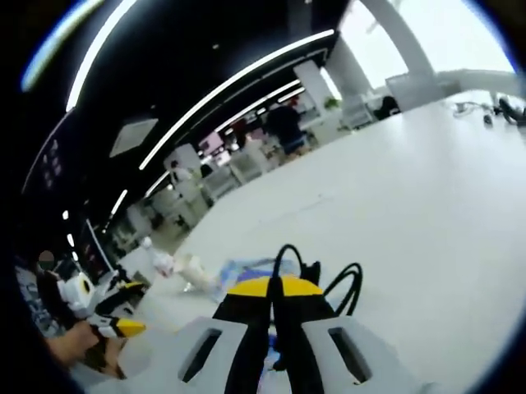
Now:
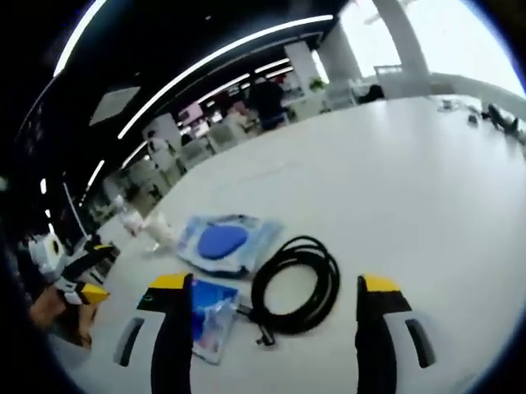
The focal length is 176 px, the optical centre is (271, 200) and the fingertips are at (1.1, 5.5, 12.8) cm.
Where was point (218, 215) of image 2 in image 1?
[253, 259]
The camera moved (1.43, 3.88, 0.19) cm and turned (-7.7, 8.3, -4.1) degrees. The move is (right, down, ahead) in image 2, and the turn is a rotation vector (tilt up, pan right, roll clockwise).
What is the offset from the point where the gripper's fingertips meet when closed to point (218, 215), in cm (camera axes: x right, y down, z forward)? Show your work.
In image 1: (253, 259)
Lens distortion: too large to triangulate
Depth ≈ 36.1 cm
Right of the camera ≈ -11.3 cm
Down from the camera ≈ 3.2 cm
Offset = (right, down, depth) - fingertips = (-11.3, 3.2, 36.1) - (1.1, 5.5, 12.8) = (-12.4, -2.3, 23.3) cm
Between the fingers? no
